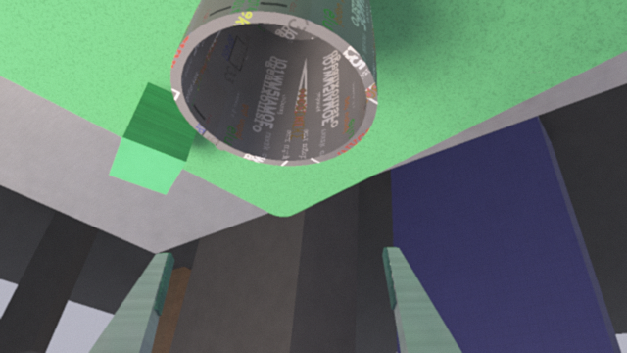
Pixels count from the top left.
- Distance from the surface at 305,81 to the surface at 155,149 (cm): 11.8 centimeters
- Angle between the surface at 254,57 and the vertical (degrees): 6°
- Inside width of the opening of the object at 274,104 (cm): 7.9 centimeters
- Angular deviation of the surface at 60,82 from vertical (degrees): 90°
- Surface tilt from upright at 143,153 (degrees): 90°
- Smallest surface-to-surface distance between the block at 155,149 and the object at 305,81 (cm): 5.3 centimeters
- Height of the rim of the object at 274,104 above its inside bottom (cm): 9.1 centimeters
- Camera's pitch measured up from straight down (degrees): 55°
